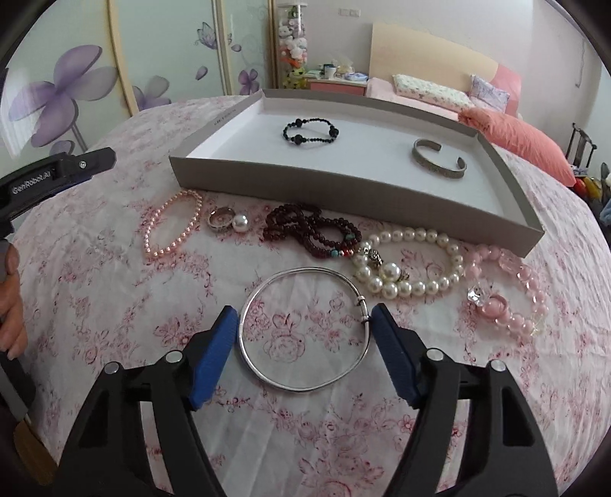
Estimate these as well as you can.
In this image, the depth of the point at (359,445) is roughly 3.1in.
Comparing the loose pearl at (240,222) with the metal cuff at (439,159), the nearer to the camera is the loose pearl.
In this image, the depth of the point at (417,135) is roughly 10.2in.
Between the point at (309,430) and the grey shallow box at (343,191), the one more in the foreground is the point at (309,430).
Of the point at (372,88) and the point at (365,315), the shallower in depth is the point at (365,315).
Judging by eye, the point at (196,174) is 6.9in from the camera.
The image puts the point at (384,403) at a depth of 3.6in.
